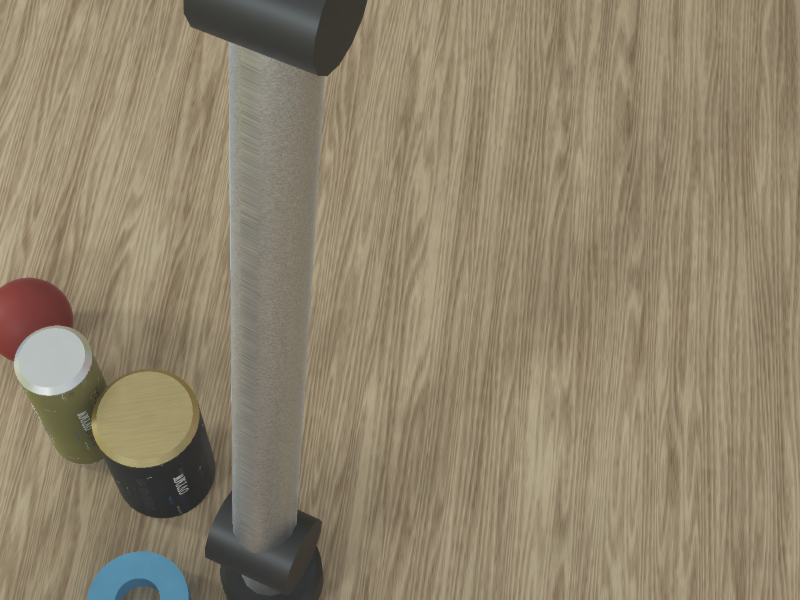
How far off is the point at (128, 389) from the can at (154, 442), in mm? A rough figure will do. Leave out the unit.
45

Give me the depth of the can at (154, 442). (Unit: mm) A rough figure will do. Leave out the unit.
960

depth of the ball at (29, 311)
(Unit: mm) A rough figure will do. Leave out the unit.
1059

